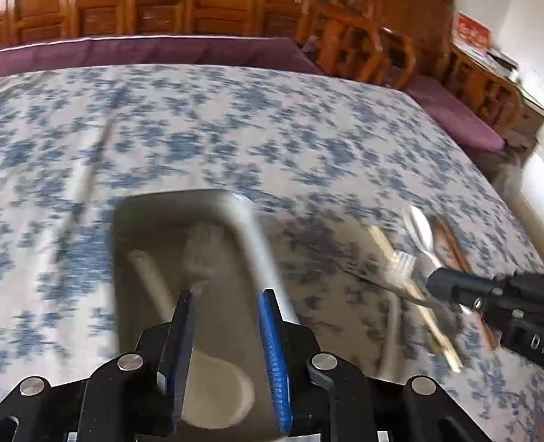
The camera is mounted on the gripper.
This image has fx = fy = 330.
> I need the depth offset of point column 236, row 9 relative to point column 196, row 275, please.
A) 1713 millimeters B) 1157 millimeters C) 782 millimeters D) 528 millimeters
C
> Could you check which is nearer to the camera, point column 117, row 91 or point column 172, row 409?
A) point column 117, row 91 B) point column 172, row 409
B
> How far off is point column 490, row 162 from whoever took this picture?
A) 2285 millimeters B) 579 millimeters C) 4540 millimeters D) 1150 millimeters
D
